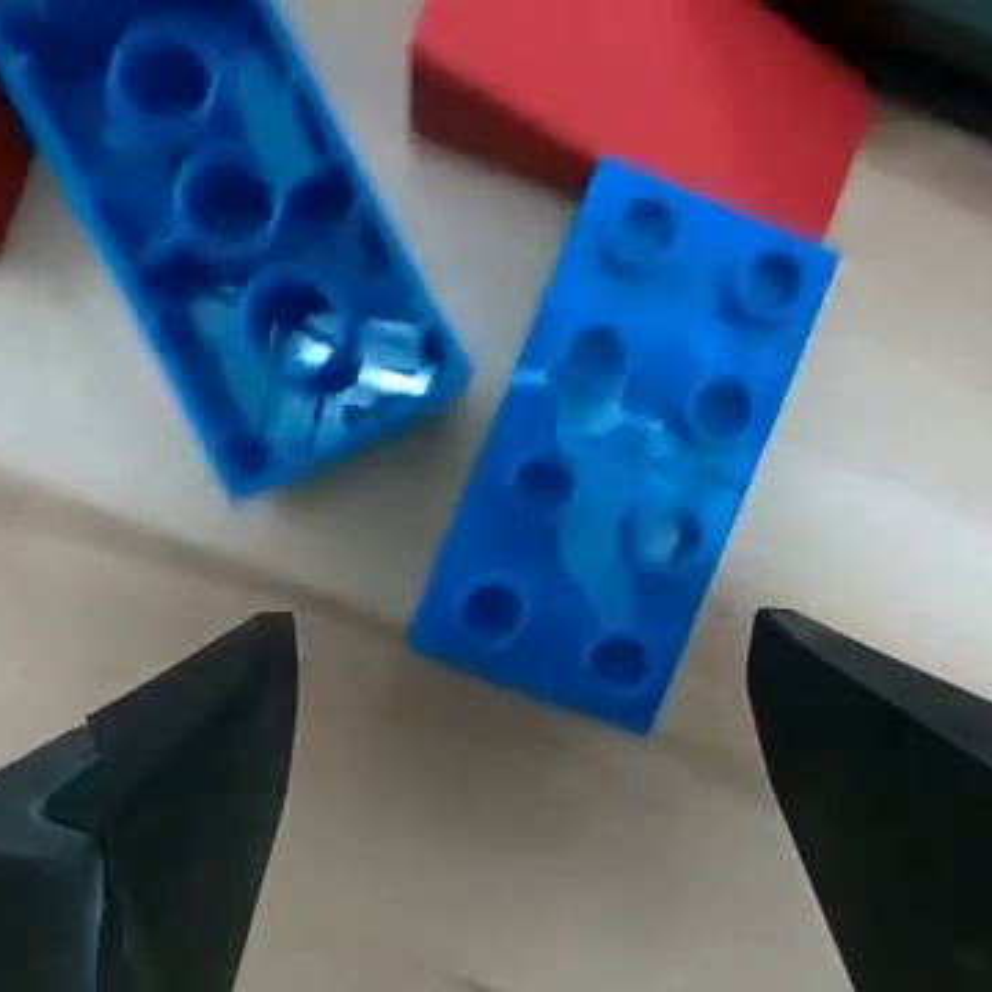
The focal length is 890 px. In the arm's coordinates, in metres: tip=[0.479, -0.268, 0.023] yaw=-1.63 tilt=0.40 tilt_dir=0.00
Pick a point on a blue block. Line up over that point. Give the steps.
Blue block: at (618, 464)
Going straight down, the gripper lands at: (523, 651)
Gap right in the picture ≈ 0.011 m
Gap up in the picture ≈ 0.023 m
Picture right, in the arm's axes = (cos(yaw), sin(yaw)) = (cos(-1.63), sin(-1.63)) = (-0.059, -0.998)
Picture up, in the arm's axes = (-sin(yaw), cos(yaw)) = (0.998, -0.059)
Move = gap right * picture right + gap up * picture up = 0.011 * (-0.059, -0.998) + 0.023 * (0.998, -0.059) = (0.022, -0.012) m
Goal = tip + move = (0.479, -0.268) + (0.022, -0.012) = (0.501, -0.280) m
Length of the move = sqrt(0.022^2 + (-0.012)^2) = 0.025 m
Lined up already (within 0.02 m)? 0.025 >= 0.02, so no
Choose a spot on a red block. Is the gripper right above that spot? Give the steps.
Red block: at (684, 86)
Going straight down, the gripper lands at: (523, 651)
Gap right in the picture ≈ 0.020 m
Gap up in the picture ≈ 0.070 m
Picture right, in the arm's axes = (cos(yaw), sin(yaw)) = (cos(-1.63), sin(-1.63)) = (-0.059, -0.998)
Picture up, in the arm's axes = (-sin(yaw), cos(yaw)) = (0.998, -0.059)
Move = gap right * picture right + gap up * picture up = 0.020 * (-0.059, -0.998) + 0.070 * (0.998, -0.059) = (0.069, -0.024) m
Goal = tip + move = (0.479, -0.268) + (0.069, -0.024) = (0.548, -0.292) m
Length of the move = sqrt(0.069^2 + (-0.024)^2) = 0.073 m
Lined up (within 0.02 m)? 0.073 >= 0.02, so no
